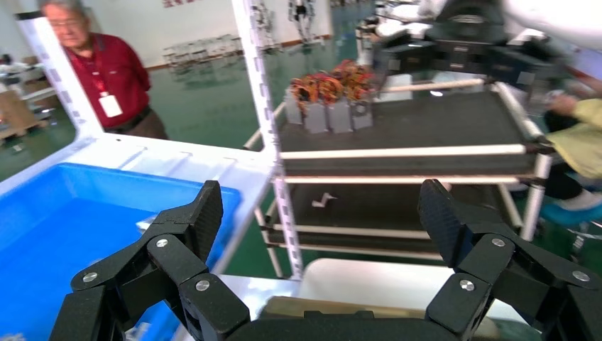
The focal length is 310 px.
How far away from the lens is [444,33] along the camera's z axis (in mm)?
289

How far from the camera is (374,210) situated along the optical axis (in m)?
1.517

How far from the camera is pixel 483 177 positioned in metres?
1.057

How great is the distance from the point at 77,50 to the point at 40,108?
3.491 metres

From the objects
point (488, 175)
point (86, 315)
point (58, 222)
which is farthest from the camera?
point (488, 175)

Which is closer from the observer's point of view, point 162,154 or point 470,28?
point 470,28

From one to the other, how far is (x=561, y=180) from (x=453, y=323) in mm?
1870

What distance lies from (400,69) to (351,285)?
586 mm

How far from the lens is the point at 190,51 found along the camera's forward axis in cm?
582.9

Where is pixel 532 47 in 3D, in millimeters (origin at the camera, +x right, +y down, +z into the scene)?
(203, -112, 269)

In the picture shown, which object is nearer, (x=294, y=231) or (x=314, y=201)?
(x=294, y=231)

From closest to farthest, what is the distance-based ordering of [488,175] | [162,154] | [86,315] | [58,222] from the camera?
[86,315] → [58,222] → [162,154] → [488,175]

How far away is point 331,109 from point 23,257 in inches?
46.30

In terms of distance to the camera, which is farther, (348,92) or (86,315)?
(348,92)

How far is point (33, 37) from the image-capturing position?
0.657 meters

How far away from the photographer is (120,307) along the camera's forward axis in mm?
96

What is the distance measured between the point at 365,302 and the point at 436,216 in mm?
625

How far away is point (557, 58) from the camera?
9.69 inches

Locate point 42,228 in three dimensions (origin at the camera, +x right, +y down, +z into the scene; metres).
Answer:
(-0.425, 0.089, 0.502)

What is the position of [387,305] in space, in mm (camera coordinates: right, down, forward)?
(190, 291, 684)

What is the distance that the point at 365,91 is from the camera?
1404mm

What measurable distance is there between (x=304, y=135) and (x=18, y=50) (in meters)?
5.116

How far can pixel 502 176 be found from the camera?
1.045 metres
